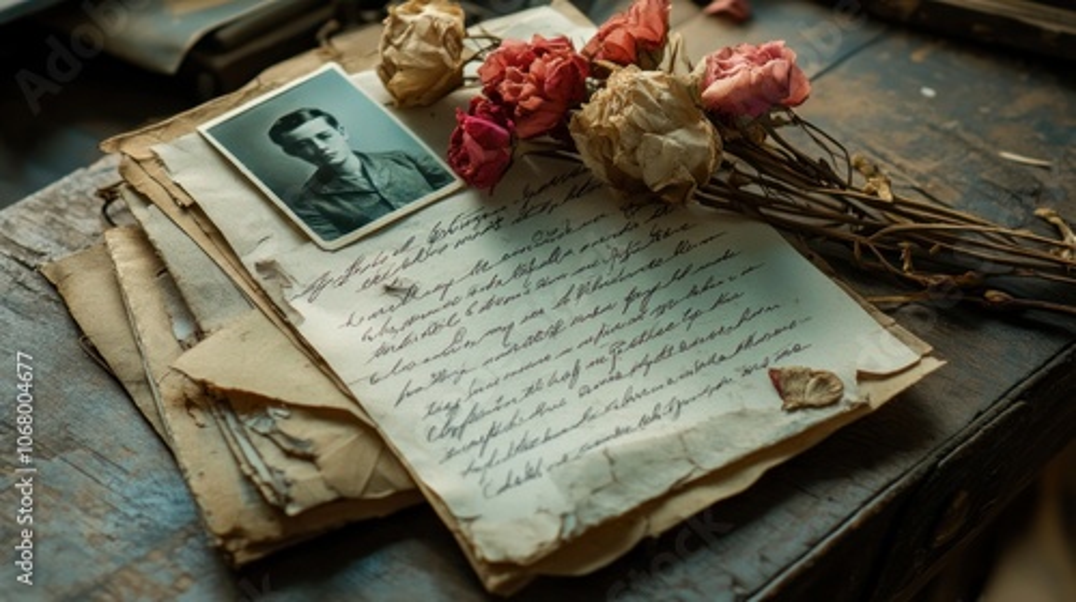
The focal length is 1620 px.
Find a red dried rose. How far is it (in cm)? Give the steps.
Pixel: (752, 80)
Endpoints: (700, 82), (805, 76)
Size in the image = √((805 - 700)² + (82 - 76)²) = 105 px
True size ≈ 3.7 cm
Depth = focal length · true size / size in the image = 1620 · 3.7 / 105 = 57.1 cm
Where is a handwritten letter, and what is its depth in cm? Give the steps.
Pixel: (551, 340)
Endpoints: (177, 179), (907, 366)
Size in the image = √((907 - 177)² + (366 - 179)²) = 754 px
True size ≈ 26.0 cm
Depth = focal length · true size / size in the image = 1620 · 26.0 / 754 = 55.9 cm
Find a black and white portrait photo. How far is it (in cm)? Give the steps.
Pixel: (330, 158)
Endpoints: (211, 121), (442, 196)
Size in the image = √((442 - 211)² + (196 - 121)²) = 243 px
True size ≈ 9.1 cm
Depth = focal length · true size / size in the image = 1620 · 9.1 / 243 = 60.7 cm
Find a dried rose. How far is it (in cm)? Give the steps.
Pixel: (646, 134)
Endpoints: (584, 106), (715, 168)
Size in the image = √((715 - 584)² + (168 - 106)²) = 145 px
True size ≈ 5.0 cm
Depth = focal length · true size / size in the image = 1620 · 5.0 / 145 = 55.9 cm
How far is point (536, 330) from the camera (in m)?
0.561
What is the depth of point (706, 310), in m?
0.568
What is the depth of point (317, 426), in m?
0.531
